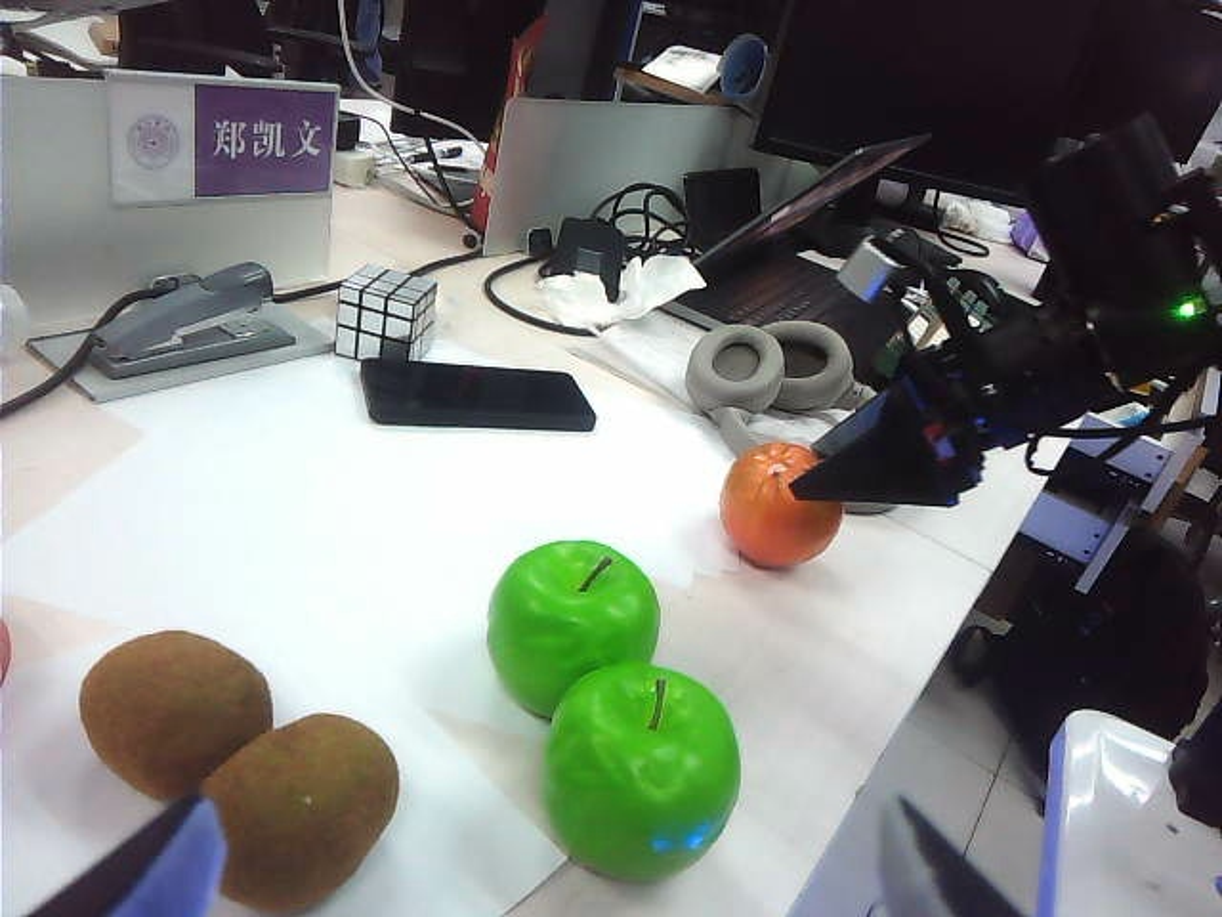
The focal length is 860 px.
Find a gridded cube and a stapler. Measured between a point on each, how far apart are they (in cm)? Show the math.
Gridded cube: at (384, 312), depth ≈ 64.6 cm
Stapler: at (191, 316), depth ≈ 58.6 cm
Difference across the image ≈ 11.3 cm
Depth difference = 64.6 - 58.6 = 6.0 cm
Total distance = √(difference across the image² + depth difference²) = √(11.3² + 6.0²) = 12.8 cm
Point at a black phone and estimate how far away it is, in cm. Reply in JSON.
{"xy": [478, 396], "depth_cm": 63.8}
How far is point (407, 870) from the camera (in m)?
0.328
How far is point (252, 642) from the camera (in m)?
0.403
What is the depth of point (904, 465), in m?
0.420
